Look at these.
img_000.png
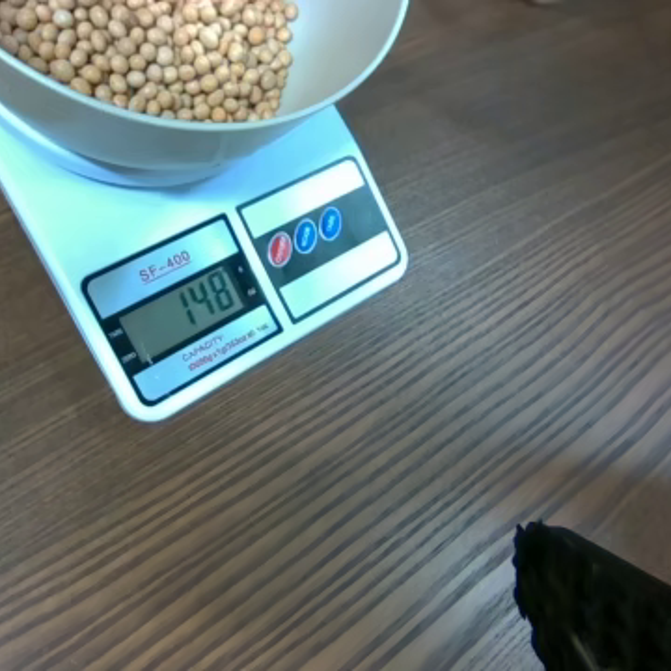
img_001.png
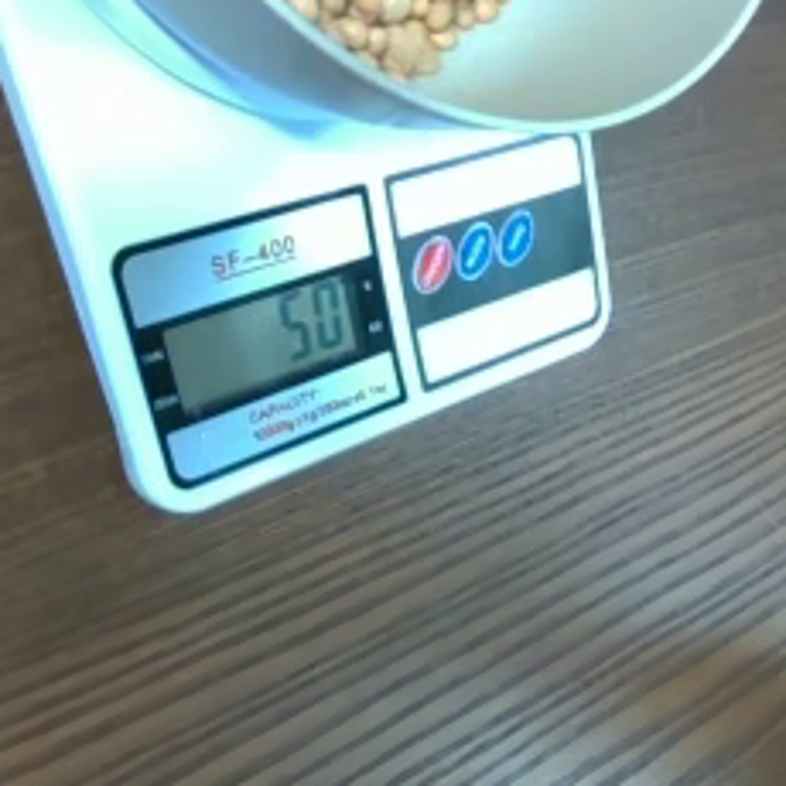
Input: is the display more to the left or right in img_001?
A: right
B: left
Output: B
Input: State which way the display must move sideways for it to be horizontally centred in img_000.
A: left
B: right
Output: B
